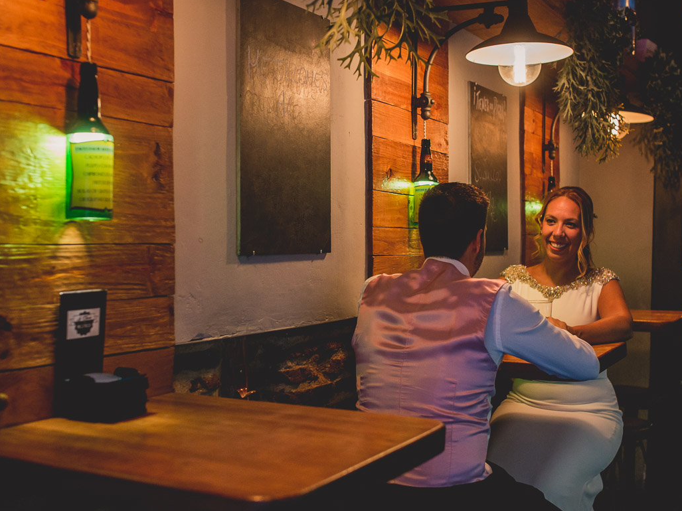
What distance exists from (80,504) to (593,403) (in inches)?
78.5

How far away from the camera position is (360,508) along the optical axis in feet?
5.83

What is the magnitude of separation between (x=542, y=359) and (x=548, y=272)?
5.17ft

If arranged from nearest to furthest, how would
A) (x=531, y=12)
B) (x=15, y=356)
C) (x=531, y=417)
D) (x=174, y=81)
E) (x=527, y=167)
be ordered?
(x=15, y=356), (x=174, y=81), (x=531, y=417), (x=531, y=12), (x=527, y=167)

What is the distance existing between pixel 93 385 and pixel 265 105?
1118 mm

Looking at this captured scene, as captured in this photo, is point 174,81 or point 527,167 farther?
point 527,167

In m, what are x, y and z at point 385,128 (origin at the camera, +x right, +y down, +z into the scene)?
(0.19, -0.54, 2.90)

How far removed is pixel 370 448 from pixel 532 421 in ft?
5.29

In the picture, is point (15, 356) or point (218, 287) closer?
point (15, 356)

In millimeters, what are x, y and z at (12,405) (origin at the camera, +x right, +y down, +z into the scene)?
(-716, 328, 1519)

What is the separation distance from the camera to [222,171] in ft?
6.96

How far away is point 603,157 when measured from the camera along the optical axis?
12.4 feet

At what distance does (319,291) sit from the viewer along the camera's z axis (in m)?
2.54

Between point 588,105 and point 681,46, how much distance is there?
2.37 metres

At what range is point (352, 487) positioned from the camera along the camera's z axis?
1.12m

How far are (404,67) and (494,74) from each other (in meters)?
1.09

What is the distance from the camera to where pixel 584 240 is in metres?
3.23

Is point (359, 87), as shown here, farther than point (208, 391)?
Yes

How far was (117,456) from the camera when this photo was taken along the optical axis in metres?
1.22

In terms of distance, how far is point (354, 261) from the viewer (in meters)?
2.74

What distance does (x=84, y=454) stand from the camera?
4.12ft

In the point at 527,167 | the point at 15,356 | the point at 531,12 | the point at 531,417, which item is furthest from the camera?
the point at 527,167

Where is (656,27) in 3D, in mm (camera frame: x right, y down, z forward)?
(2562, -1853, 5433)
